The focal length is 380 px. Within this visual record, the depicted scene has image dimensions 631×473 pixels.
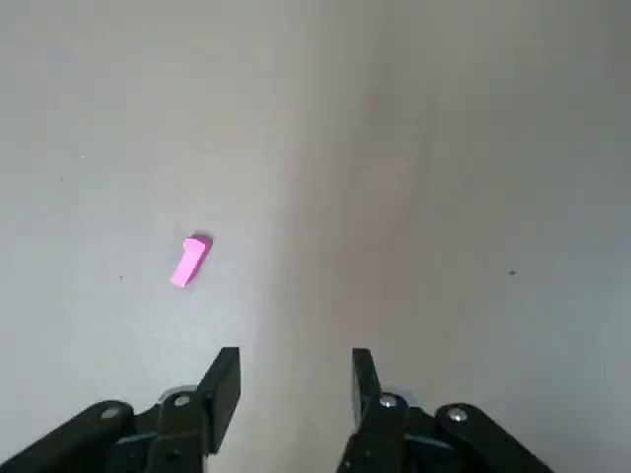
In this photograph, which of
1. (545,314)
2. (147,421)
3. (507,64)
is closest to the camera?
(147,421)

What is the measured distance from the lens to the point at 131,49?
0.875 ft

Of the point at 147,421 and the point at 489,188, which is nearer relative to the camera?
the point at 147,421

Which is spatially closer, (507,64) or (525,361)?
(507,64)

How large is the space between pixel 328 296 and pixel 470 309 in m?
0.108

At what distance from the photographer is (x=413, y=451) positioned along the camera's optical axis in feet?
0.314

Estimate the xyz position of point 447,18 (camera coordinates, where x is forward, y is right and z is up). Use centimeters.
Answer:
(26.1, 8.9, 15.4)

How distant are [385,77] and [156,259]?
21.4 cm

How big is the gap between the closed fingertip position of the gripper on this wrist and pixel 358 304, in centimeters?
13.9

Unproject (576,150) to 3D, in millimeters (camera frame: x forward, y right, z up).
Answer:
(272, 186, 66)

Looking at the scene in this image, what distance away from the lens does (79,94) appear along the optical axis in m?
0.272

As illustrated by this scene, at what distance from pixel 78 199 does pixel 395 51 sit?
0.254 m

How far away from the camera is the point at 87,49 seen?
267 mm

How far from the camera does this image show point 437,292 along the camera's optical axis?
0.943ft

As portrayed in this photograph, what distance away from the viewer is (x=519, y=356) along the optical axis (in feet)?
0.962

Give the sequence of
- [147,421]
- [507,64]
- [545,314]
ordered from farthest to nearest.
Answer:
[545,314] → [507,64] → [147,421]

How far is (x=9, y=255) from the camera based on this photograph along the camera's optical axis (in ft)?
0.947

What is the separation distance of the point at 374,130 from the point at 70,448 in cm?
24.5

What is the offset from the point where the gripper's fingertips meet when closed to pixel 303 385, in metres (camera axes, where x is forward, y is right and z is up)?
(0.143, -0.003, -0.062)

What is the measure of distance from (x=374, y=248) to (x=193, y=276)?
137 millimetres

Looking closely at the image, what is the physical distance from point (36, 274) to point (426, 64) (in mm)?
328

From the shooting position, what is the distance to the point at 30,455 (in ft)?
0.280

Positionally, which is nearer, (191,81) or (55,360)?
(191,81)

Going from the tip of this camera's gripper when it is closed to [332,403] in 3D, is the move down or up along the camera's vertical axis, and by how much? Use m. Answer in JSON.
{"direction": "down", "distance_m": 0.077}

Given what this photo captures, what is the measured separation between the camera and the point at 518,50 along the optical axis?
0.264 metres

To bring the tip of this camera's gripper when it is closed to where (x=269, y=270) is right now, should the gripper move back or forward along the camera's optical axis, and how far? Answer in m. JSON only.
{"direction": "forward", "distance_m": 0.131}

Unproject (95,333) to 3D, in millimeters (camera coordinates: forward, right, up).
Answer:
(296, -173, -71)
